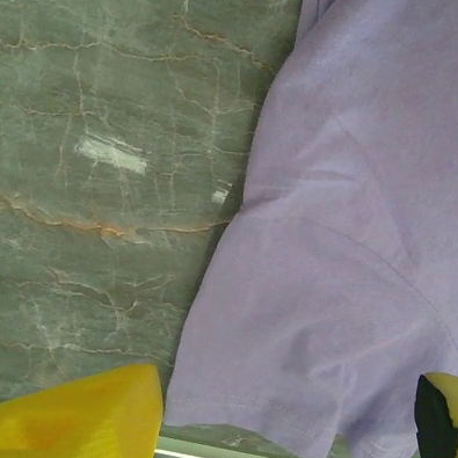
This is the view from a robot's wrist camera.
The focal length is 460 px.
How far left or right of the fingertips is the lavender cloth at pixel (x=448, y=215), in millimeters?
70 mm right
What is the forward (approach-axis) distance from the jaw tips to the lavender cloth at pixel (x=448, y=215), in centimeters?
11.4 cm
